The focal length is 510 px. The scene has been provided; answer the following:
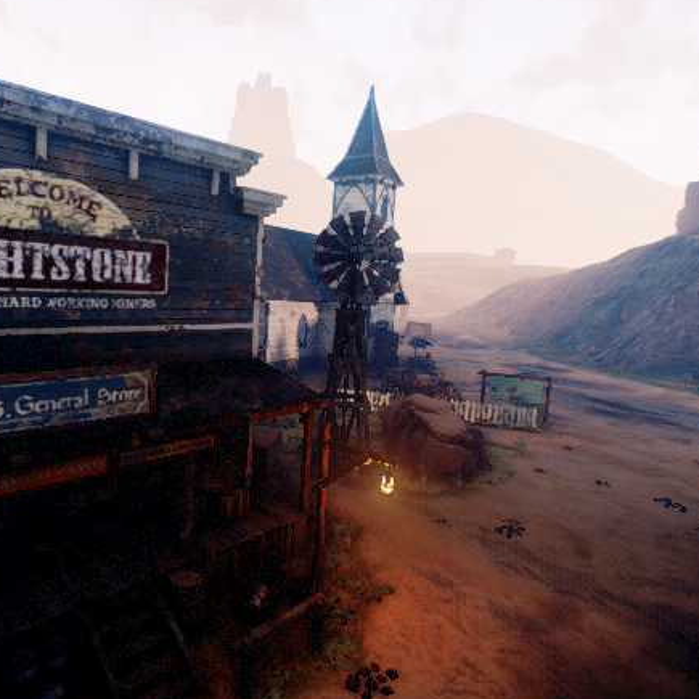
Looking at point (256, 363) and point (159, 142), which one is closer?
point (159, 142)

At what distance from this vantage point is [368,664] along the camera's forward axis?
8.68 metres

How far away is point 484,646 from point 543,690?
3.58 feet

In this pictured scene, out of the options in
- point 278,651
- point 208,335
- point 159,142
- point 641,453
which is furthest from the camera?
point 641,453

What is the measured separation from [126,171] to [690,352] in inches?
1910

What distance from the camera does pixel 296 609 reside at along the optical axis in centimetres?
839

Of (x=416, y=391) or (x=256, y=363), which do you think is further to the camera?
(x=416, y=391)

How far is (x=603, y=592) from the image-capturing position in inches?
463

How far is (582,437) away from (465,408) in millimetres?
5122

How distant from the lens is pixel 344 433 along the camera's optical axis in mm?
17348

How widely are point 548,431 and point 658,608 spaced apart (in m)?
13.9

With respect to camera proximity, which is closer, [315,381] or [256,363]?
[256,363]

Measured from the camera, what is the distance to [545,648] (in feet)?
31.8

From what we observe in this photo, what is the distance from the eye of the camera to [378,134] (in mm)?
35909

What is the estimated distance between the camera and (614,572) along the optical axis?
12.6 m

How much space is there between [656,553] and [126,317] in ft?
45.1

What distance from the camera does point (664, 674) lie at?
31.0ft

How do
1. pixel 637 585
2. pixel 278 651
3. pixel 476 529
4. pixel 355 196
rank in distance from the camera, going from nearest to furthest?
pixel 278 651 → pixel 637 585 → pixel 476 529 → pixel 355 196

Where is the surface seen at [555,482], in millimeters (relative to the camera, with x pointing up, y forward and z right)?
(-4389, 18170, 6676)

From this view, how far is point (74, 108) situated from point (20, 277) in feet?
9.79

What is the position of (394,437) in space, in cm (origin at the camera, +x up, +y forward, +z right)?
(-323, 1939, 155)

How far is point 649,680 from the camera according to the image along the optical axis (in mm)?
9237

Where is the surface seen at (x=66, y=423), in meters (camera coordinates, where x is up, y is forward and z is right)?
(-1.07, 7.03, -4.11)
